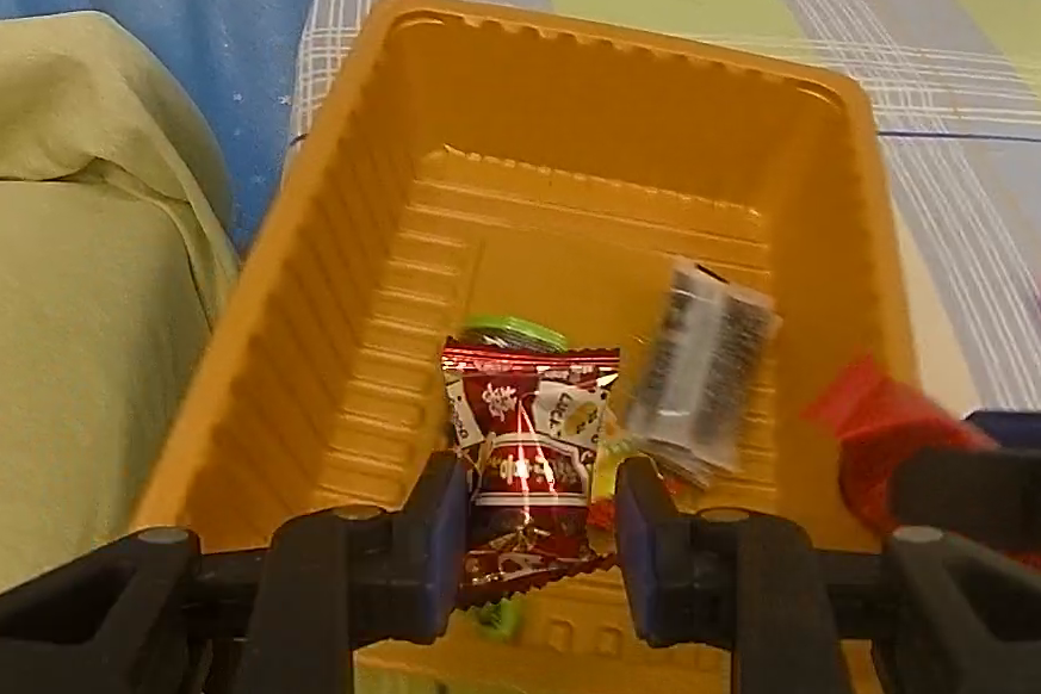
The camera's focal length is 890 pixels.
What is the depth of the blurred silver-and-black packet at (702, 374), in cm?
32.1
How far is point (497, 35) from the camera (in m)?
0.37
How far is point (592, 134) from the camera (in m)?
0.39
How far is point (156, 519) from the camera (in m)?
0.20
